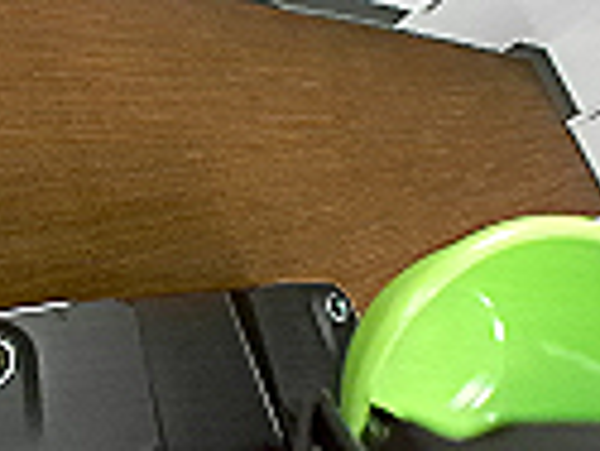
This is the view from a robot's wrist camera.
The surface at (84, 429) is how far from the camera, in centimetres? Approximately 47.2 cm.
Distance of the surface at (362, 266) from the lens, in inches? Estimated at 42.7 in.
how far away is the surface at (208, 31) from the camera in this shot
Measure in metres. About 1.067 m from the camera.
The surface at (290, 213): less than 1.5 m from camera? yes
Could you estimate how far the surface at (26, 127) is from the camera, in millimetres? 811 mm.
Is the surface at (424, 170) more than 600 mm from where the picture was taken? yes
